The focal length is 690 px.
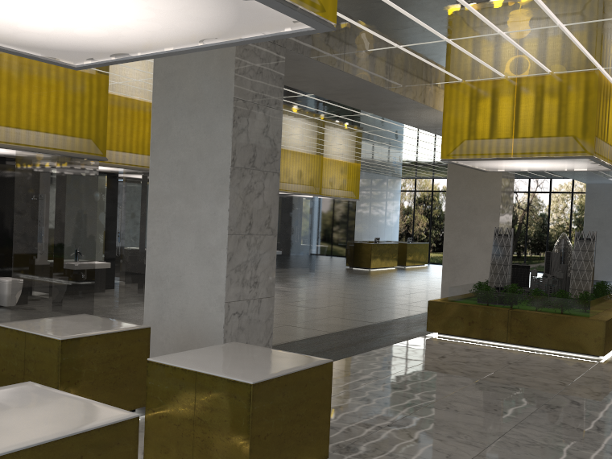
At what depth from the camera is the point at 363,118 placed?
73.5 ft

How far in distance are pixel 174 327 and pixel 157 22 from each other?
6.12 metres

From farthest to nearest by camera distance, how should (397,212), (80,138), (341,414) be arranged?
(397,212)
(80,138)
(341,414)

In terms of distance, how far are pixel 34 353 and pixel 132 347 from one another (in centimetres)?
128

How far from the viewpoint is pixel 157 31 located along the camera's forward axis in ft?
18.6

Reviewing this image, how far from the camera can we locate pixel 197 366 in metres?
6.57

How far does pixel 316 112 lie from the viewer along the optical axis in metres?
21.2

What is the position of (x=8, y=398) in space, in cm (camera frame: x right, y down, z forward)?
(-226, 129, 493)

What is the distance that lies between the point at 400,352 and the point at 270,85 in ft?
21.6

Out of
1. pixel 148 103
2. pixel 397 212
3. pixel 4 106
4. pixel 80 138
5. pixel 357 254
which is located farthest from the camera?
pixel 397 212

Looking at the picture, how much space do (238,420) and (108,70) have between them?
37.4 ft

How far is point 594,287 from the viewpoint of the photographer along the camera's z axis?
20.1 metres

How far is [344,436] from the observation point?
8.59 meters

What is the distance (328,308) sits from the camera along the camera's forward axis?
21.1 meters

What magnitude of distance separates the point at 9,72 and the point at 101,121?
2.77 meters

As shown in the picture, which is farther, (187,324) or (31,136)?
(31,136)

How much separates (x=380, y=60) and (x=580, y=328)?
698cm

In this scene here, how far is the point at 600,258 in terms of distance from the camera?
41.9 meters

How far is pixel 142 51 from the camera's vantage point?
20.9ft

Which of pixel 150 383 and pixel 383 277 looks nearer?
pixel 150 383

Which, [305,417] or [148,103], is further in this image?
[148,103]

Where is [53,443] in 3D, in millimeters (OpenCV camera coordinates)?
(-1602, 1368, 4157)

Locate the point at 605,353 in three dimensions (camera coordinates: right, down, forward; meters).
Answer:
(6.06, 2.57, 15.64)
